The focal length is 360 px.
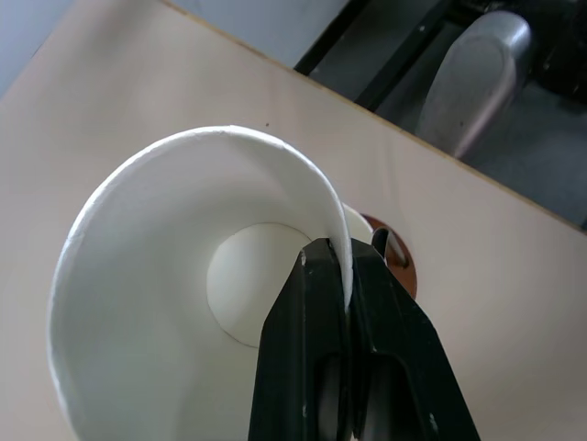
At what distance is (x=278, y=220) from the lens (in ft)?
0.43

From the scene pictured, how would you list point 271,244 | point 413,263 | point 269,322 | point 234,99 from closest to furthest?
point 269,322, point 271,244, point 413,263, point 234,99

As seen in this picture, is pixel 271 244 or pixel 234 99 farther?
pixel 234 99

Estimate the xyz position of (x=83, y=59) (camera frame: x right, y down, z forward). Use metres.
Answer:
(-0.247, -0.192, 0.420)

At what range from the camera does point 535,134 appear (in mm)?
905

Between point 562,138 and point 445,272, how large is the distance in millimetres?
876

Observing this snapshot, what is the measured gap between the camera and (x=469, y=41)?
41.1cm

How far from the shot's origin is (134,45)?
39.6 cm

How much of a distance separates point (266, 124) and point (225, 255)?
0.21 metres

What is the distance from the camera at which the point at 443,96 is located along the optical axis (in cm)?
46.2

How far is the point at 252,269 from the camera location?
0.445 feet

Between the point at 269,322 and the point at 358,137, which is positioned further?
the point at 358,137

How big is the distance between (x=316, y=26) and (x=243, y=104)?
0.72m

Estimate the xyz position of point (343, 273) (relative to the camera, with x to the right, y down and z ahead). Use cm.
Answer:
(1.0, 1.0, 7.1)

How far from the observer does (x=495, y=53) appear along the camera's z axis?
1.302 ft

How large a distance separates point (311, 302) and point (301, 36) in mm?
969

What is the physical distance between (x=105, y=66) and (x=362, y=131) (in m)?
0.31

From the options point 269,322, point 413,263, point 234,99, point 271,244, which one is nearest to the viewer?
point 269,322

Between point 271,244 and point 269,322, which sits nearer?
point 269,322

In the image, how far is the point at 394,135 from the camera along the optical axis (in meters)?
0.28

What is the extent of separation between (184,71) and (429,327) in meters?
0.38

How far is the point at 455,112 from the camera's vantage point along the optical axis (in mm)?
457

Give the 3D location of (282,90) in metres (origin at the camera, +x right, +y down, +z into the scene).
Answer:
(-0.010, -0.118, 0.325)
